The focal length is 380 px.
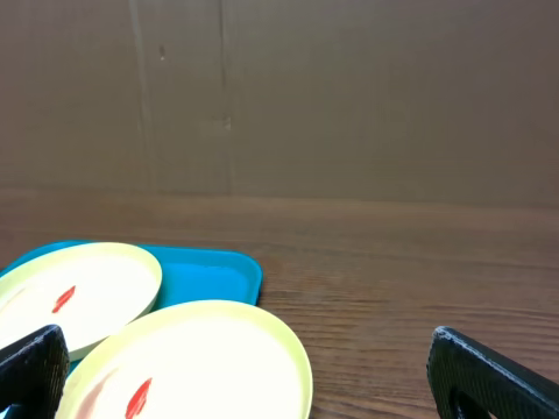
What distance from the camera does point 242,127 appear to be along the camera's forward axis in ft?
1.977

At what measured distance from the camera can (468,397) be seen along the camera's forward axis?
0.270ft

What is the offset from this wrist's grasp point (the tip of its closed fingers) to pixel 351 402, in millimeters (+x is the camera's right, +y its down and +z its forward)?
(62, 110, 194)

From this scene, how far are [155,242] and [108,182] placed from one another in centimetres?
24.7

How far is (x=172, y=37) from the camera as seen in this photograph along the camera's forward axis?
56.1 cm

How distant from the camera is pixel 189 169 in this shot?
0.644 meters

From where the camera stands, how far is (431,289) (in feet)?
1.349

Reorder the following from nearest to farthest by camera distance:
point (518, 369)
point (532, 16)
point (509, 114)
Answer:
point (518, 369)
point (532, 16)
point (509, 114)

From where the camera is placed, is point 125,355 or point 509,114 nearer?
point 125,355

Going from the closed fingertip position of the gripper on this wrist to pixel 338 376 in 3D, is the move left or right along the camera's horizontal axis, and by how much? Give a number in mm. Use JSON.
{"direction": "right", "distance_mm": 55}

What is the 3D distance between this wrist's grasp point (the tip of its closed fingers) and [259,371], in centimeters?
22.9

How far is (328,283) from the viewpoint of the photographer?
42.2 cm

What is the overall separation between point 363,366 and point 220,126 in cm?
42.4

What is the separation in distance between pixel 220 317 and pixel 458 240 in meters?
0.327

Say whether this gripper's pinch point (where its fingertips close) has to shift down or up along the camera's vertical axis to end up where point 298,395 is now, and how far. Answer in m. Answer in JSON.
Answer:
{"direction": "down", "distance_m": 0.100}

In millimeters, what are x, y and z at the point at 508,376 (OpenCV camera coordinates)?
(40, 30, 70)

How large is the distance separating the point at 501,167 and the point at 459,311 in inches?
11.46

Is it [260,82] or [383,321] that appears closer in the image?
[383,321]

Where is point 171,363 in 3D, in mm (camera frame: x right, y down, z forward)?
(-91, 129, 310)

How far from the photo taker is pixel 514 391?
0.069 meters

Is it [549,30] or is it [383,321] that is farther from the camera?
[549,30]

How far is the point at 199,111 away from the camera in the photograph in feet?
1.973

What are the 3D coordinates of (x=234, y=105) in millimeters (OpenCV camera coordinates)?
(-72, -164, 590)

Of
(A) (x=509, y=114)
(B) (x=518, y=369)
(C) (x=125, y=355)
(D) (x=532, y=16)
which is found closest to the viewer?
(B) (x=518, y=369)

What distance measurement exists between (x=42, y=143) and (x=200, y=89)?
13.14 inches

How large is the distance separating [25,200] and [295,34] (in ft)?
1.785

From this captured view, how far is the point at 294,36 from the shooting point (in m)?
0.539
